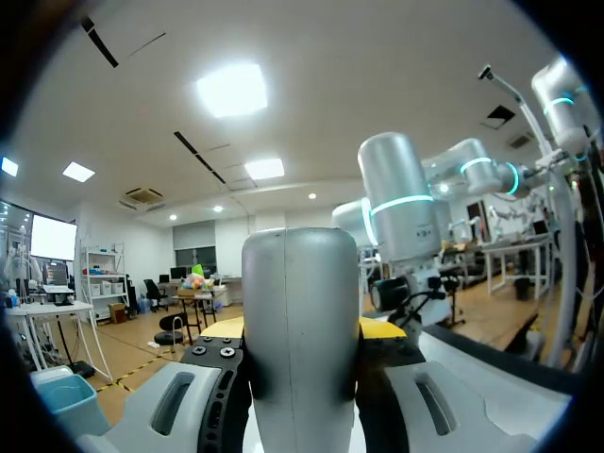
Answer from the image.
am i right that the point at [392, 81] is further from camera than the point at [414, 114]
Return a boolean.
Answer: false
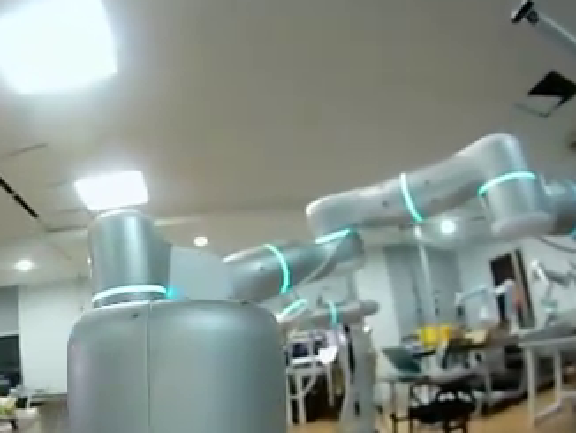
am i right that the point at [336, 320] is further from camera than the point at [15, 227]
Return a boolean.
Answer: false
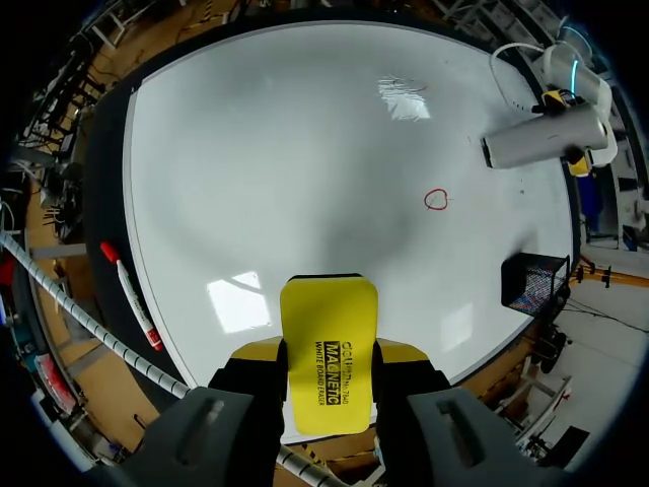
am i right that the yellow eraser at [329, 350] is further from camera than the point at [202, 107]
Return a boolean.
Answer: false
